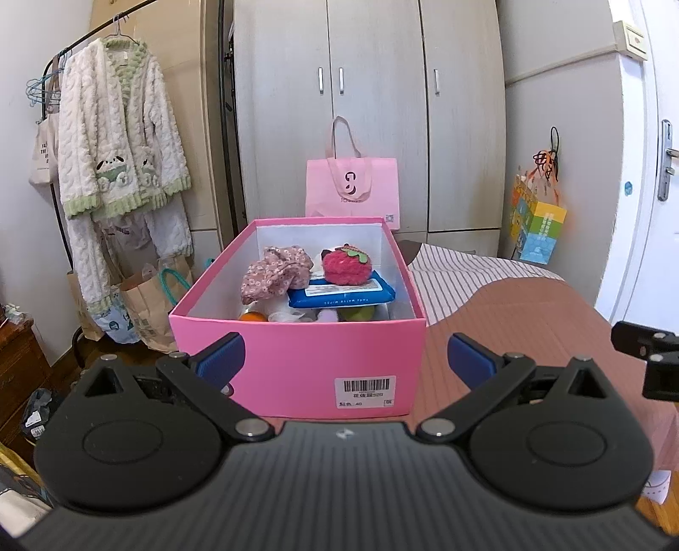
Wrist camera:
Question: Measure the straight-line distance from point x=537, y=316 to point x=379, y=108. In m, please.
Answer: 0.922 meters.

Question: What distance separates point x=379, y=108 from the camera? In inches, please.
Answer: 41.2 inches.

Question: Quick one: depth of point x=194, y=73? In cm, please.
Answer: 103.0 centimeters.

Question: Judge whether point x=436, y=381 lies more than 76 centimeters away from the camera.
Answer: No.

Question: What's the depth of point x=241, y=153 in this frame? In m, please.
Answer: 1.082 meters.

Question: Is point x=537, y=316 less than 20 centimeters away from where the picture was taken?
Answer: No.

